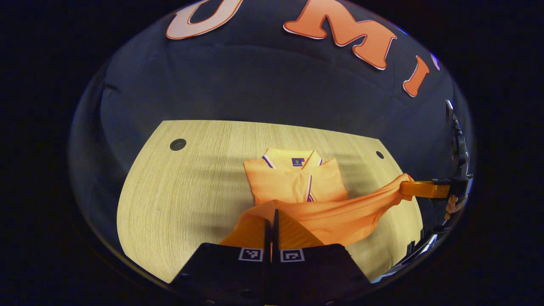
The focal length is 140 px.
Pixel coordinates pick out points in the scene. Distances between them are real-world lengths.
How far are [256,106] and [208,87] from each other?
173 millimetres

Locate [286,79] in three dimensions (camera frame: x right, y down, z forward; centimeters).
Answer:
(4.0, -24.1, 32.2)

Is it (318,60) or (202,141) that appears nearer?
(318,60)

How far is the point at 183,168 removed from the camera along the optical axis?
31.3cm

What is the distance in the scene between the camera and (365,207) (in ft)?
0.66

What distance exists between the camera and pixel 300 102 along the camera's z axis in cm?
40.4

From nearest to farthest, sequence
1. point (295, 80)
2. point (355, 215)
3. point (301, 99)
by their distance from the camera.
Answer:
point (355, 215) → point (295, 80) → point (301, 99)

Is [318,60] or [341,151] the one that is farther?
[341,151]

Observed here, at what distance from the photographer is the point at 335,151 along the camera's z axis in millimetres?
472

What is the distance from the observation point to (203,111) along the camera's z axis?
0.42 m

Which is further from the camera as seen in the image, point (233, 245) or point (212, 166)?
point (212, 166)

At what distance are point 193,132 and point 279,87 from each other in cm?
33.8

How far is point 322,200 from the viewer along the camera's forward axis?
1.008 feet

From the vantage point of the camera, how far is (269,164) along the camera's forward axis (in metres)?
0.37

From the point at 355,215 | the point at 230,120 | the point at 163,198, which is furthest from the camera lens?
the point at 230,120

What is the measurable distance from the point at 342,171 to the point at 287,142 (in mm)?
218

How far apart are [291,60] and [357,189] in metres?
0.47

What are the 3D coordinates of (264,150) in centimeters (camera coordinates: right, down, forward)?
(-2.4, -1.8, 41.8)

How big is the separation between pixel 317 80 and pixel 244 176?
364mm

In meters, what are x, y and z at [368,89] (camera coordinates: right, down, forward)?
(0.321, -0.252, 0.317)

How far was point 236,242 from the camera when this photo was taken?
7.6 cm

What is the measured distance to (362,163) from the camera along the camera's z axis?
0.45m

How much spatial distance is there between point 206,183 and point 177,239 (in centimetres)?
17.7
